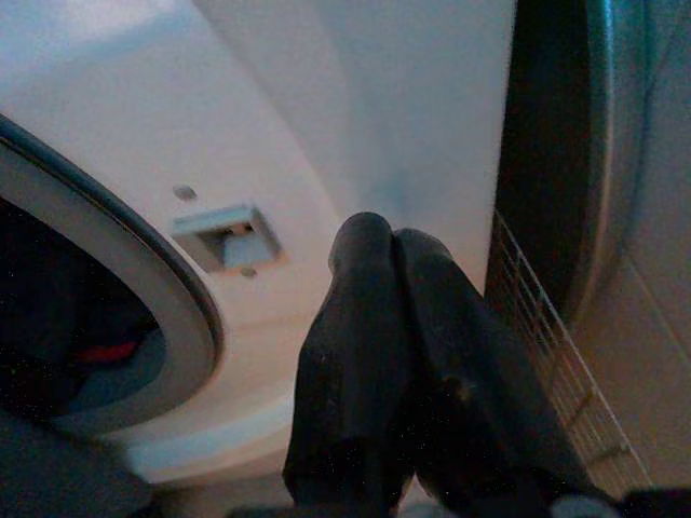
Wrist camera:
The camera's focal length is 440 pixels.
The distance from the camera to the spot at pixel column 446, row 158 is 125 millimetres.
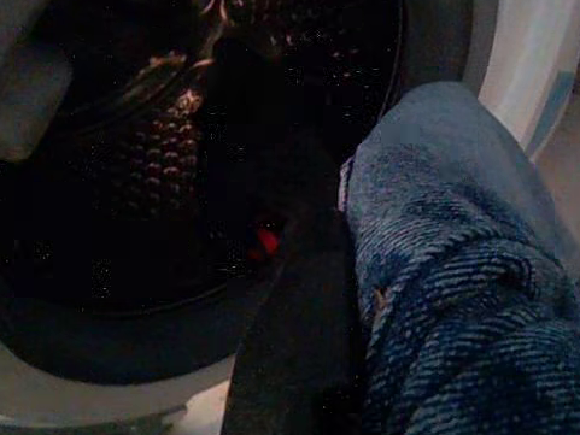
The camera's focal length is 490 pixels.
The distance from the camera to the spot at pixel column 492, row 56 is 319 millimetres.
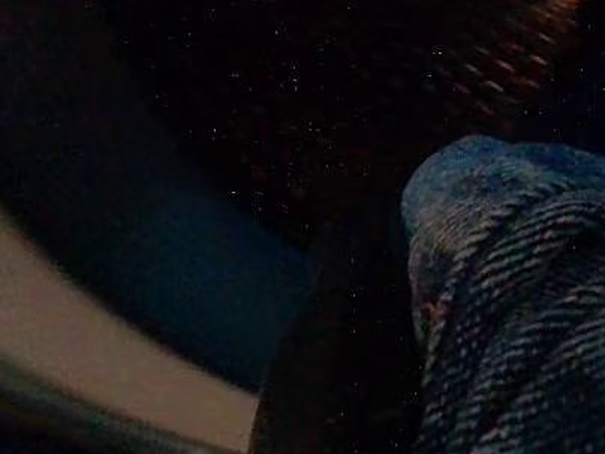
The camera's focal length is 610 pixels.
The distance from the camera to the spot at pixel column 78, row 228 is 153 millimetres.
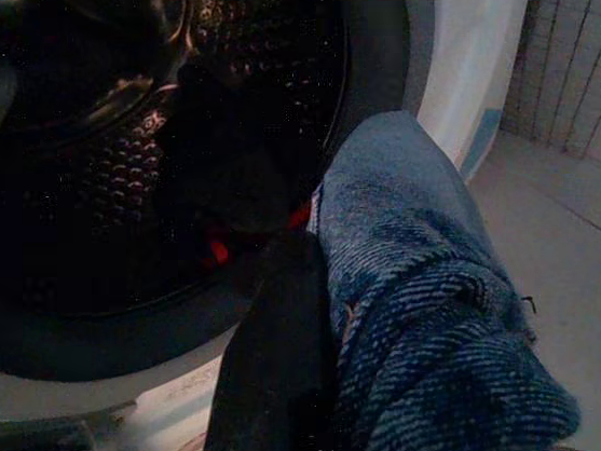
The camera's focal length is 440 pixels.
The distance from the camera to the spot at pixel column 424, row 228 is 69 millimetres.
